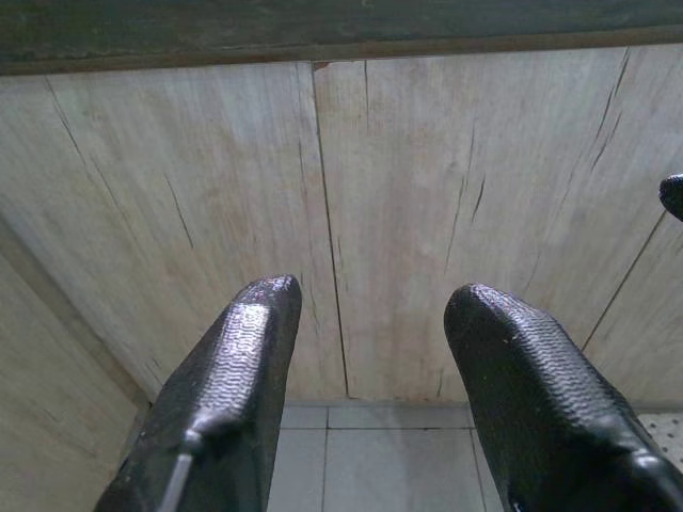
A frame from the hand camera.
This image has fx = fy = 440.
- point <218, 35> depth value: 0.366 metres
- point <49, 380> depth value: 0.621 metres
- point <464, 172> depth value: 0.472 metres
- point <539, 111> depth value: 0.421 metres
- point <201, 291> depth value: 0.632 metres
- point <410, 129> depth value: 0.437 metres
